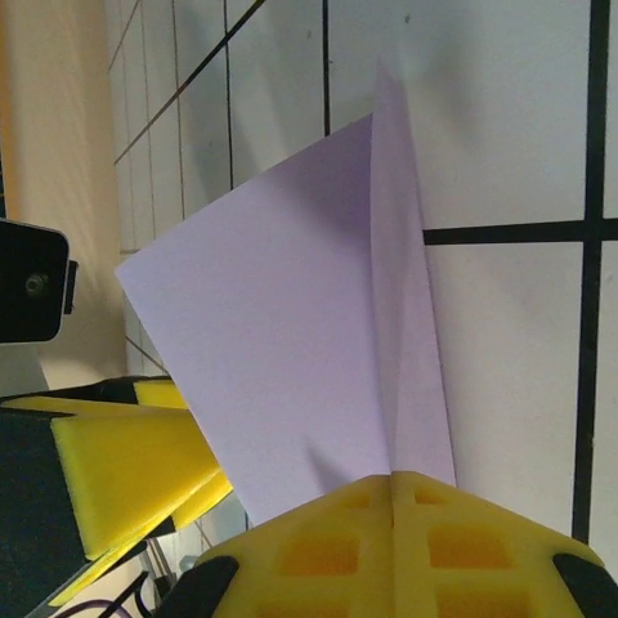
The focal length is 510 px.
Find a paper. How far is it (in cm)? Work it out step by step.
Position in the image: (283, 303)
Edge pixels: (148, 332), (426, 274)
Apparent size = √((426 - 148)² + (332 - 274)²) = 284 px
Actual size ≈ 7.1 cm
Depth = focal length × actual size / apparent size = 510 × 7.1 / 284 = 12.8 cm
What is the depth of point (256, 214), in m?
0.12
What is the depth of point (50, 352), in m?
0.62
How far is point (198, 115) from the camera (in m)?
0.29
